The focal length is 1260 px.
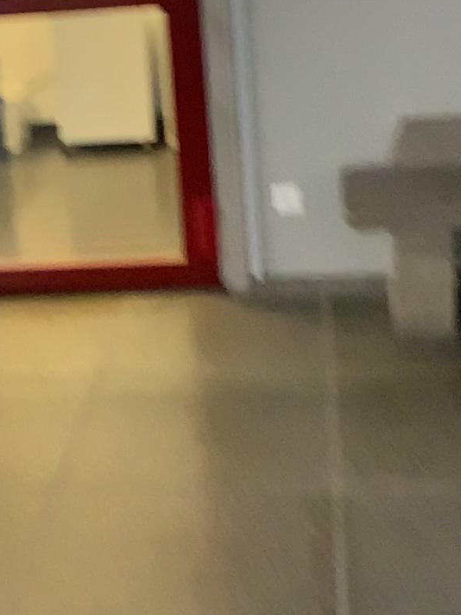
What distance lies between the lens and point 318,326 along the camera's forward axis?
422 cm

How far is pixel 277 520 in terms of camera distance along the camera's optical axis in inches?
120

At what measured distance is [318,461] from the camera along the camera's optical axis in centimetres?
329

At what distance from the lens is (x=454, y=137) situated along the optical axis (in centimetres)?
404

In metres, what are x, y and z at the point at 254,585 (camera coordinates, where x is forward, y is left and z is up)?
(2.80, -0.05, -0.59)

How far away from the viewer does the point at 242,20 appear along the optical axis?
406cm

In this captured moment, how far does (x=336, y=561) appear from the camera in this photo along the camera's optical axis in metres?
2.86

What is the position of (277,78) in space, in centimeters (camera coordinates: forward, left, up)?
(412, -16, 75)

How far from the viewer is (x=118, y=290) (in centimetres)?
452

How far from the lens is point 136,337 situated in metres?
4.20

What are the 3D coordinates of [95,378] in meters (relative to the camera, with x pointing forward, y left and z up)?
(3.85, 0.41, -0.22)

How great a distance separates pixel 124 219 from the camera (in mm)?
4642
